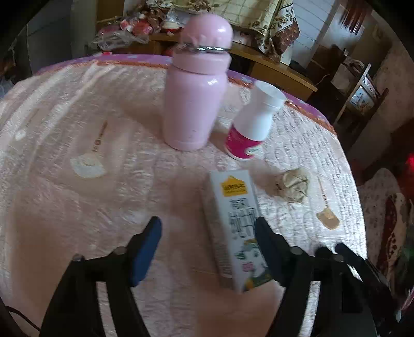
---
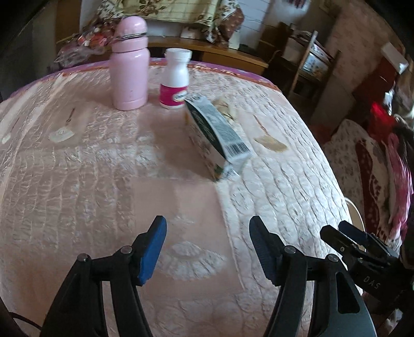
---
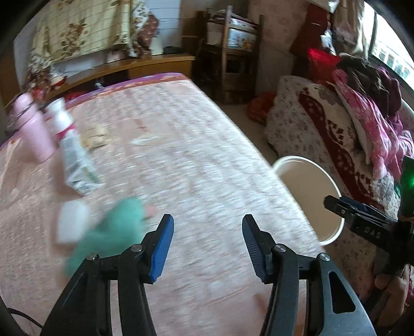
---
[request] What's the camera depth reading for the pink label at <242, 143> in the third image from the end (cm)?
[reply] around 19.4 centimetres
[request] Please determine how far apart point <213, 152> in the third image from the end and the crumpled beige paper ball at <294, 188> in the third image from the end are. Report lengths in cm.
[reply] around 11.9 centimetres
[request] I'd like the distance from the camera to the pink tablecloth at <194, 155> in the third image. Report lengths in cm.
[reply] around 25.8 centimetres
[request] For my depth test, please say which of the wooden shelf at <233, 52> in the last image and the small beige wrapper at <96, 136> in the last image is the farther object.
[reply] the wooden shelf
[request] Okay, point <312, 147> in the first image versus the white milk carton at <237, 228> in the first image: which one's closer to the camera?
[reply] the white milk carton at <237, 228> in the first image
